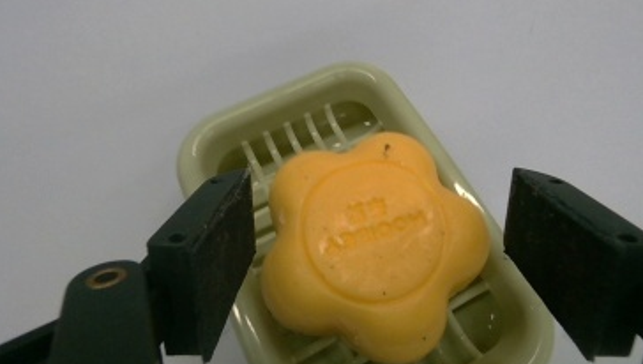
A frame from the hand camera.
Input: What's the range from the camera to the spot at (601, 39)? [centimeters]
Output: Roughly 18.3 cm
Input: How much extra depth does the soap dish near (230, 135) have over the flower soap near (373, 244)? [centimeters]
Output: Roughly 4.2 cm
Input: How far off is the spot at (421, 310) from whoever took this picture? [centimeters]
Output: Roughly 9.3 cm
